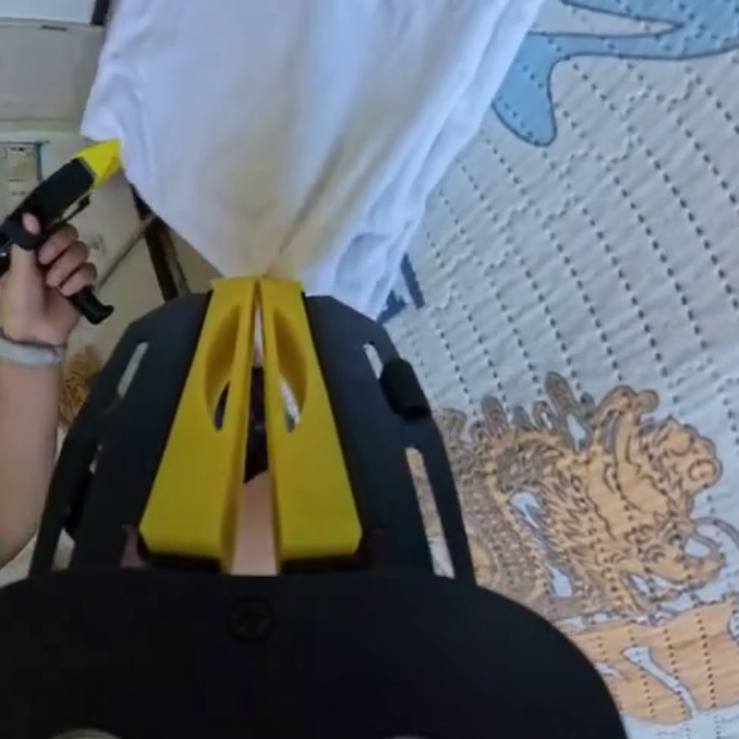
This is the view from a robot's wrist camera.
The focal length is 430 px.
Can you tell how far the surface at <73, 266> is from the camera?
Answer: roughly 26.1 centimeters
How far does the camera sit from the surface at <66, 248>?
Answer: roughly 25.2 centimeters
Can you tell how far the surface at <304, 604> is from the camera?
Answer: roughly 5.2 centimeters
